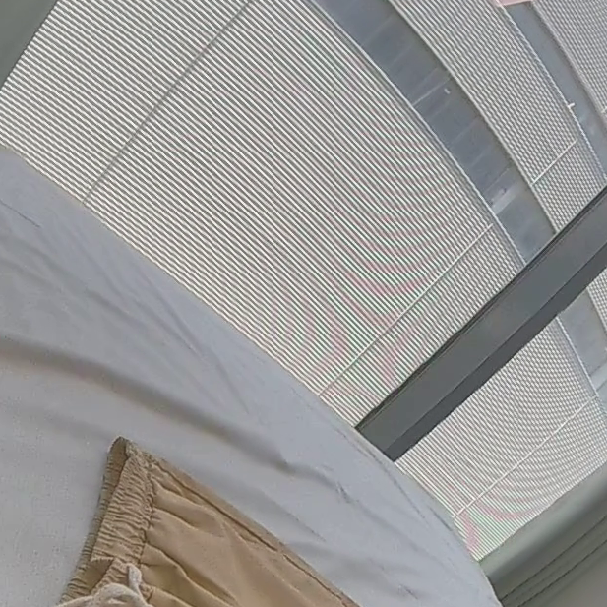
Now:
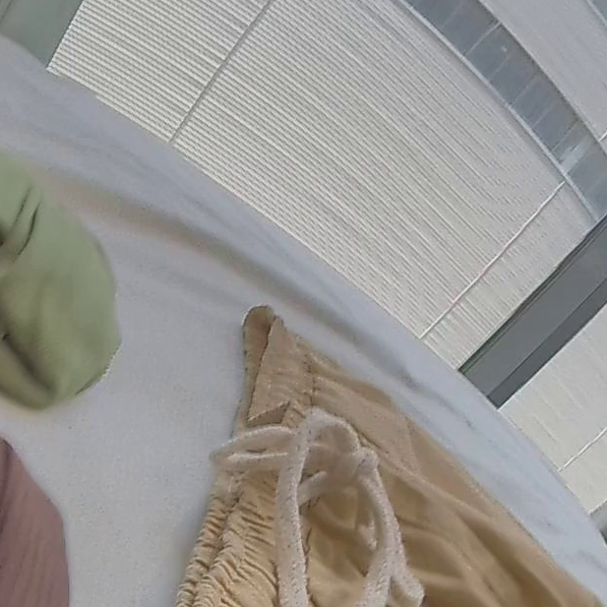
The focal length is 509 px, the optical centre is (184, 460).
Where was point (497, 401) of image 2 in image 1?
[402, 447]
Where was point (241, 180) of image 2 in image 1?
[159, 242]
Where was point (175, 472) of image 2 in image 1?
out of view
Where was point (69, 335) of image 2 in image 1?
out of view
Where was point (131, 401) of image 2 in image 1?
out of view
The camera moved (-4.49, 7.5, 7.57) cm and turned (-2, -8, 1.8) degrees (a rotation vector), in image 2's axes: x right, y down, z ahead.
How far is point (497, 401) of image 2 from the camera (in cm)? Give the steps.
In image 1: (402, 447)
Lens distortion: too large to triangulate
Depth ≈ 126.6 cm
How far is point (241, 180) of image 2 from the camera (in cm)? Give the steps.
In image 1: (159, 242)
Lens distortion: too large to triangulate
Depth ≈ 108.3 cm
